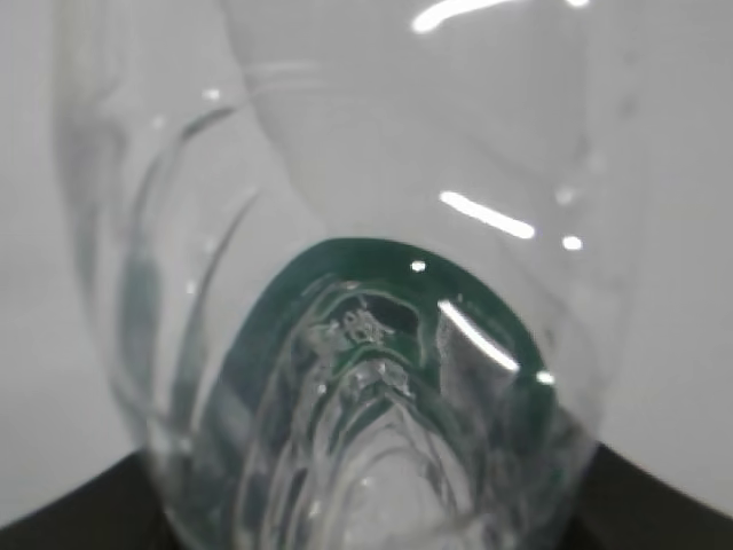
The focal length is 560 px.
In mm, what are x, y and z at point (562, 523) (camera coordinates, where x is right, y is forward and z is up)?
(23, 67, -32)

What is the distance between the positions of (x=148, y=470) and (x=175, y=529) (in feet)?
0.051

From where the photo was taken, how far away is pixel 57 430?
0.255 metres

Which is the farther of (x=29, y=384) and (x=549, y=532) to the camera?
(x=29, y=384)

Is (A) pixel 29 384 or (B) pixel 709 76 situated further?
(B) pixel 709 76

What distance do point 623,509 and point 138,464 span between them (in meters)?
0.062

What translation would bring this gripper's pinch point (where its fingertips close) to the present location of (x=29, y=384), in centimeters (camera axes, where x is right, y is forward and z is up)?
(-14.9, 12.9, -3.2)

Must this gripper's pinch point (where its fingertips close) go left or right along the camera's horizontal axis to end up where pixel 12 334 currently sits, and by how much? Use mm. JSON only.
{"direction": "left", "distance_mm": 156}

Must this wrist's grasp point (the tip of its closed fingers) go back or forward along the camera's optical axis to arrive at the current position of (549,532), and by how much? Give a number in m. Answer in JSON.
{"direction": "back", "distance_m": 0.049}

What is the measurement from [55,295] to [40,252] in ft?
0.071

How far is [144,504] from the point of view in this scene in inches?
2.62

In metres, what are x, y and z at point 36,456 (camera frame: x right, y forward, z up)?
(-0.142, 0.241, -0.086)

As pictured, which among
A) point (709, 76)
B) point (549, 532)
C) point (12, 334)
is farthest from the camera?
point (709, 76)

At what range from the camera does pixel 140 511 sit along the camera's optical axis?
0.213 feet

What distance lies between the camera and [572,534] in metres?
0.063

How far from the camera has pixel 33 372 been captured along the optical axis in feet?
0.831

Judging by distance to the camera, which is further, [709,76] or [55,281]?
[709,76]

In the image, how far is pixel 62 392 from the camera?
0.263m

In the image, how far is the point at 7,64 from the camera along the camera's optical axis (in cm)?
28.4

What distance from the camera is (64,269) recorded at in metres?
0.283

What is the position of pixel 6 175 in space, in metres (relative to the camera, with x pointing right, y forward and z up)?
(-0.171, 0.267, 0.037)

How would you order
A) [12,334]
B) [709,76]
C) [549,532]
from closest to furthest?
1. [549,532]
2. [12,334]
3. [709,76]

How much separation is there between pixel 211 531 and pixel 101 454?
228mm

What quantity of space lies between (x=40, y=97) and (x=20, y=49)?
0.026 meters

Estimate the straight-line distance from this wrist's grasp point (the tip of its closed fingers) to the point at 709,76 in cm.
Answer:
33.9

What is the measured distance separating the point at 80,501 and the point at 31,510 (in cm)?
21.0

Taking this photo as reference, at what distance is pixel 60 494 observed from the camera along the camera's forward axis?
0.810ft
